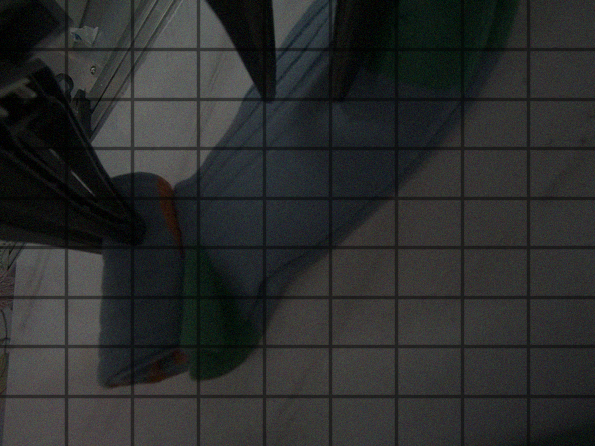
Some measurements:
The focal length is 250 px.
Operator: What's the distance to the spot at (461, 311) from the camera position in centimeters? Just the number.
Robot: 7.2
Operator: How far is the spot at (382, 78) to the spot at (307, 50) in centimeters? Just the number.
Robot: 4.0
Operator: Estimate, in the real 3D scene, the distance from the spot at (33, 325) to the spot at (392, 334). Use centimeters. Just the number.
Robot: 47.3
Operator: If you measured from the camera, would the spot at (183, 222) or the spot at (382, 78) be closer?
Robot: spot at (382, 78)
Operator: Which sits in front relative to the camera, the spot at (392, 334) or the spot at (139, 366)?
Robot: spot at (392, 334)
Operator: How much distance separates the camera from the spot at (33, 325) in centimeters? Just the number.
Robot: 34.0
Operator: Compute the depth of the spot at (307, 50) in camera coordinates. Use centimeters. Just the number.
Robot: 11.2
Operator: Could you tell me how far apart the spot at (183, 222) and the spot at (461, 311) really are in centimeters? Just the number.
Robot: 13.9
